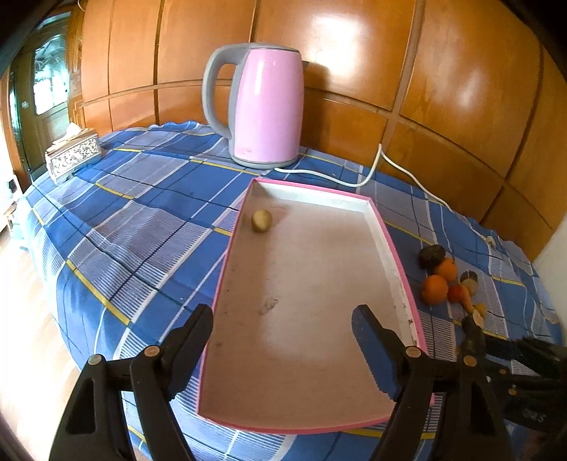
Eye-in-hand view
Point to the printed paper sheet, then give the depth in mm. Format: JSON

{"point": null, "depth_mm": null}

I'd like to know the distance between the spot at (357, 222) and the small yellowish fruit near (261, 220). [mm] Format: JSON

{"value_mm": 149}

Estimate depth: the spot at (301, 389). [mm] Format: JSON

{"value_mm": 146}

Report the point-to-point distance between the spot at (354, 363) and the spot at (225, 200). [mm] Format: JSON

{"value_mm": 270}

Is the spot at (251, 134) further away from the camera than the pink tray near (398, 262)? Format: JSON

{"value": true}

